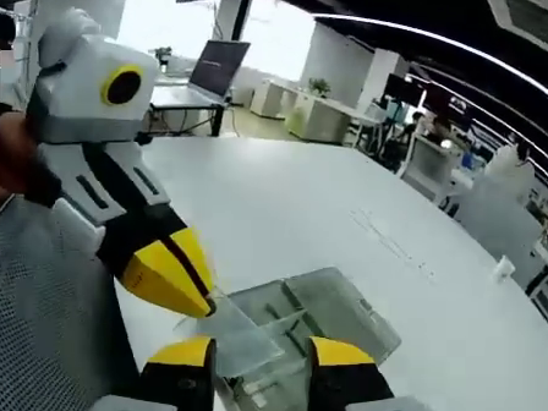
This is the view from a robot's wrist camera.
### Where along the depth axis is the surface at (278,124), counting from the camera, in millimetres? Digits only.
4587

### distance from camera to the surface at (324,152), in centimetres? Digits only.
108.2

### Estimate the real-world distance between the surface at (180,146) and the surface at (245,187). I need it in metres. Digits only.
0.273

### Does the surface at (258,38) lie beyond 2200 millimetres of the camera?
Yes.

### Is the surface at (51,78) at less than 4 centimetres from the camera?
No.

